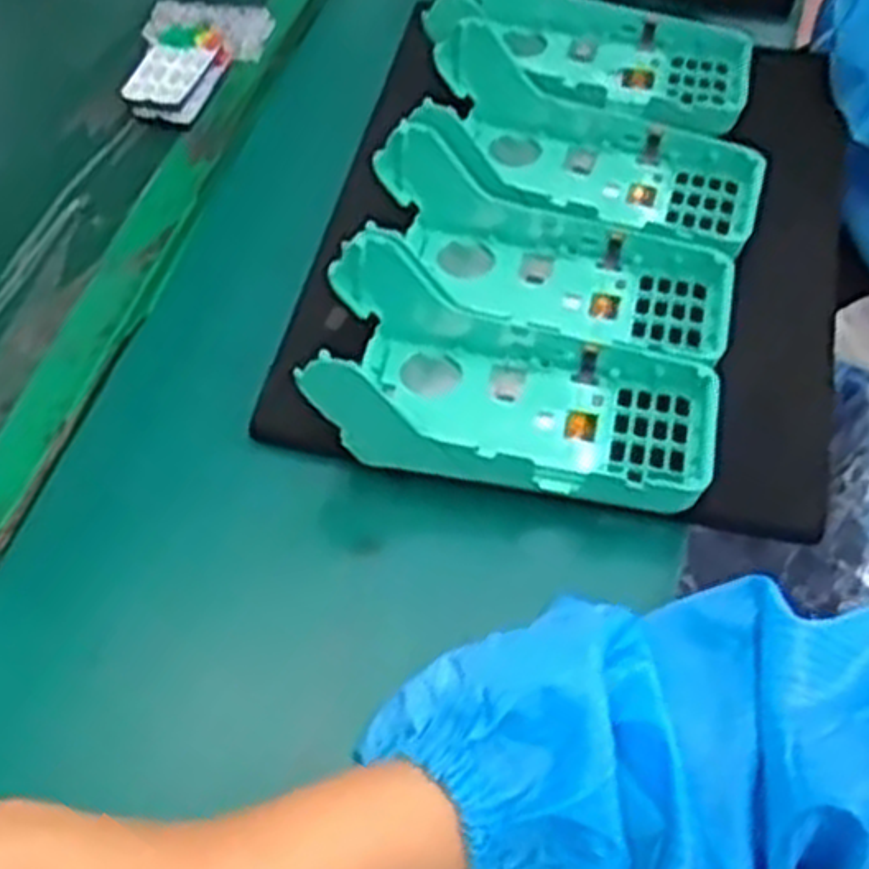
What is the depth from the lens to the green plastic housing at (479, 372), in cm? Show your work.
Opposite edges: (296, 369), (716, 440)
Physical size across the line of sight ≈ 17.8 cm
Size in the image = √((716 - 296)² + (440 - 369)²) = 426 px
Focal length ≈ 1250 px
Distance = focal length × physical size / size in the image = 1250 × 17.8 / 426 = 52.2 cm
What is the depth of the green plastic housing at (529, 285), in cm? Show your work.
Opposite edges: (328, 277), (731, 308)
Physical size across the line of sight ≈ 18.2 cm
Size in the image = √((731 - 328)² + (308 - 277)²) = 404 px
Distance = focal length × physical size / size in the image = 1250 × 18.2 / 404 = 56.3 cm
